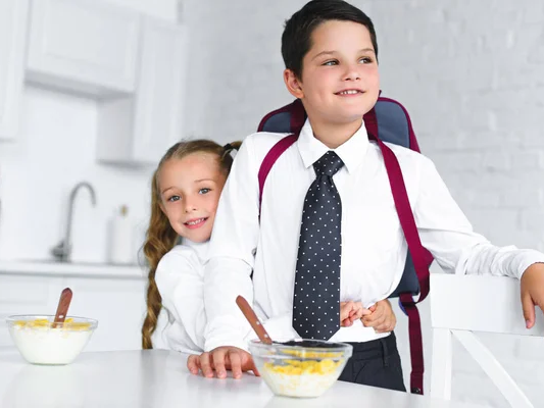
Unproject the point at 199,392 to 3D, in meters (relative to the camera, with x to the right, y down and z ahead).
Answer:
(-0.09, 0.22, 0.86)

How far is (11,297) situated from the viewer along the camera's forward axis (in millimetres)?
2833

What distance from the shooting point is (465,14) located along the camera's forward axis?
3003 mm

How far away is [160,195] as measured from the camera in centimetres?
163

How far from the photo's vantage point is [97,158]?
148 inches

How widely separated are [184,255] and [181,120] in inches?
98.9

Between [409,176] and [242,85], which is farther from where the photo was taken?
[242,85]

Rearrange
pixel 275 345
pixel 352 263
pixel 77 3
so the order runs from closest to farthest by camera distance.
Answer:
pixel 275 345 → pixel 352 263 → pixel 77 3

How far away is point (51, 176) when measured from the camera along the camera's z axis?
11.8ft

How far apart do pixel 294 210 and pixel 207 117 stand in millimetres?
2795

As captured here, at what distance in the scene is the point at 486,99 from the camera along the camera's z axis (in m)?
2.90

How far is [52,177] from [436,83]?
1913mm

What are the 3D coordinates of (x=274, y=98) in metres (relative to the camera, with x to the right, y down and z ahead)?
(0.01, -0.55, 3.74)

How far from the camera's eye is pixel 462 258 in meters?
1.33

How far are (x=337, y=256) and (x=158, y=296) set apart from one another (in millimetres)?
494

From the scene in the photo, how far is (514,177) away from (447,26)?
0.74 metres

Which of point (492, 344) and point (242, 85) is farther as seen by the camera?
point (242, 85)

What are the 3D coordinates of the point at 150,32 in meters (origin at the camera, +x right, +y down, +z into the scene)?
(-0.61, -0.87, 3.65)

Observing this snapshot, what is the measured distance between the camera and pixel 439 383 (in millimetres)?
1160

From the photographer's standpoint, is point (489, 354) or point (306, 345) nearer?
point (306, 345)

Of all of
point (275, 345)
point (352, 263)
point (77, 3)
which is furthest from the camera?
point (77, 3)

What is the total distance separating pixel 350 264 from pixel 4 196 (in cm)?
253

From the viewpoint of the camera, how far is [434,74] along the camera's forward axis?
3081 mm
